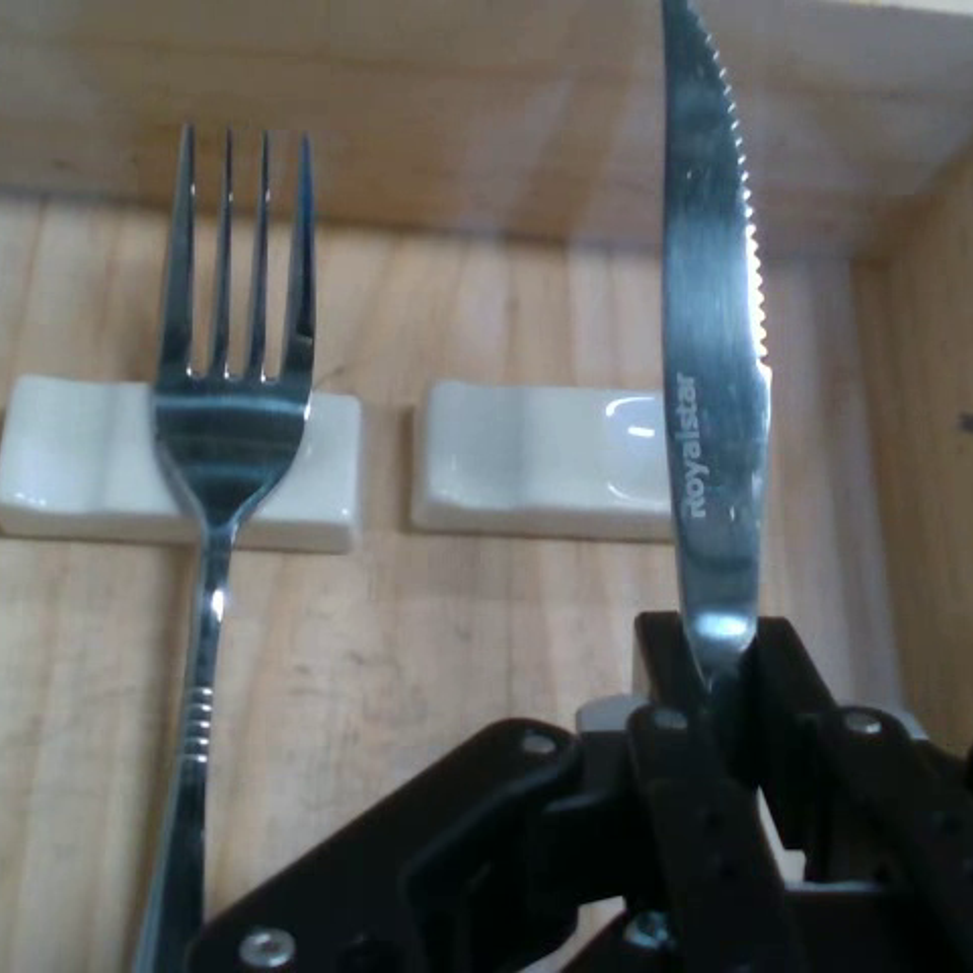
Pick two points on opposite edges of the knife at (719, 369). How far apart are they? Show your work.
Real size ≈ 1.5 cm
Edges: (663, 370), (769, 369)
Apparent size = √((769 - 663)² + (370 - 369)²) = 106 px
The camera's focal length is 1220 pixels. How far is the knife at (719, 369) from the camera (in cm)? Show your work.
Depth = focal length · real size / apparent size = 1220 · 1.5 / 106 = 17.3 cm
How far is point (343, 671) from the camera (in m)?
0.265
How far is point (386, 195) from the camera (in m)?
0.299
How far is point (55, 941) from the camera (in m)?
0.238
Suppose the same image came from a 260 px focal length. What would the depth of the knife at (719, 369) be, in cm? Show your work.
Depth = focal length · real size / apparent size = 260 · 1.5 / 106 = 3.7 cm
